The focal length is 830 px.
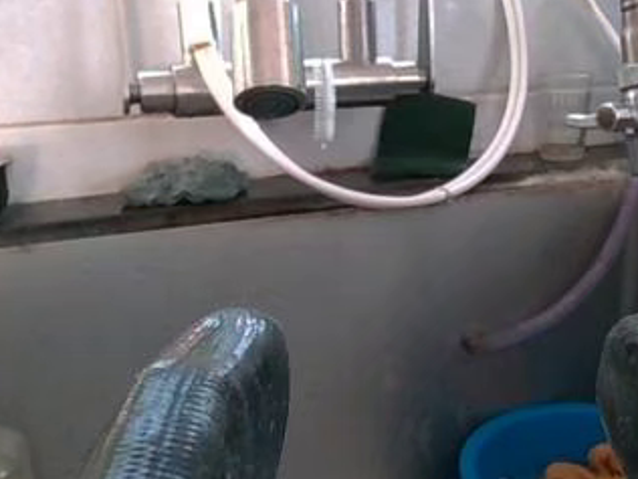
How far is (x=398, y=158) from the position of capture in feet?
1.797

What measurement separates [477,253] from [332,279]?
10.1 centimetres

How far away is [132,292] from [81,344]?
0.040 metres

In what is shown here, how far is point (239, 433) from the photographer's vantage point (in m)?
0.073

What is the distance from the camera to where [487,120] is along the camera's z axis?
0.569 meters

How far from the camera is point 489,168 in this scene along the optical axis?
51.6 centimetres

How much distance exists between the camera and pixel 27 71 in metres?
0.494

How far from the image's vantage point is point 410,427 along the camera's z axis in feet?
1.797

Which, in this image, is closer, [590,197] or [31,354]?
[31,354]

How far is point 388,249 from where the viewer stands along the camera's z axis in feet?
1.679

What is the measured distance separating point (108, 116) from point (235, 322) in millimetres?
442

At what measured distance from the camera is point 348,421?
20.93 inches

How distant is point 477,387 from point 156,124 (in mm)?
273

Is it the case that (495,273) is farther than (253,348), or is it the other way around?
(495,273)

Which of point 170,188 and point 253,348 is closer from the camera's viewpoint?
point 253,348

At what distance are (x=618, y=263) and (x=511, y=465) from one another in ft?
0.525

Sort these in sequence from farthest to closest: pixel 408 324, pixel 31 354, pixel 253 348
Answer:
pixel 408 324
pixel 31 354
pixel 253 348

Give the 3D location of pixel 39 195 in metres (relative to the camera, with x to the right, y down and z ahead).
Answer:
(-0.166, -0.026, 0.506)

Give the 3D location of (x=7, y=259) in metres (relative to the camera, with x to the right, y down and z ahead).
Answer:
(-0.163, 0.011, 0.444)

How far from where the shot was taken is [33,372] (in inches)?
18.14

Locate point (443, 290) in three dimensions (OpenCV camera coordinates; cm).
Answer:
(8.1, 3.3, 53.1)

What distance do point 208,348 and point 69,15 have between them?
455 millimetres

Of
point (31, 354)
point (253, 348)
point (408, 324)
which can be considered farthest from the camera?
point (408, 324)
